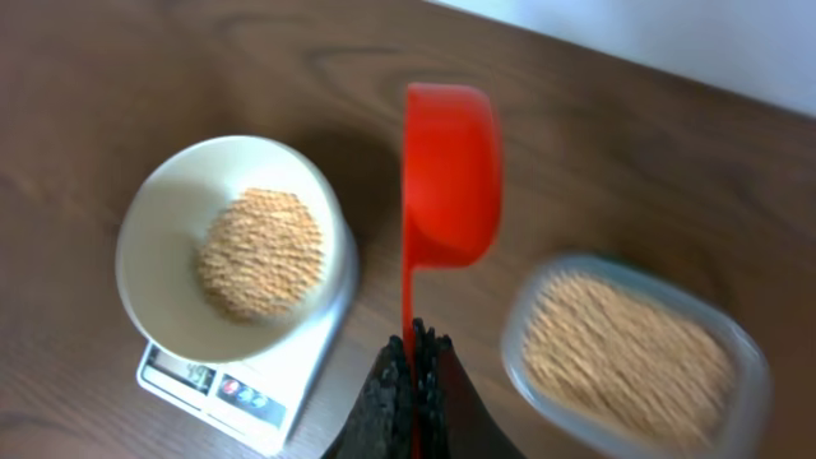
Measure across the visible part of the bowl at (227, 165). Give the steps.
Physical span ≈ 17.1 cm
Edge pixels: (128, 311), (327, 183)
Span in pixels = √((327 - 128)² + (311 - 183)²) = 237 px
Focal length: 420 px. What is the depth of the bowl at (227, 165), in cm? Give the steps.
Depth = focal length · physical span / span in pixels = 420 · 17.1 / 237 = 30.3 cm
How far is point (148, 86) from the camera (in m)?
0.451
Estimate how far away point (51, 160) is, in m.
0.445
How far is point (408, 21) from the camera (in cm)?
43.4
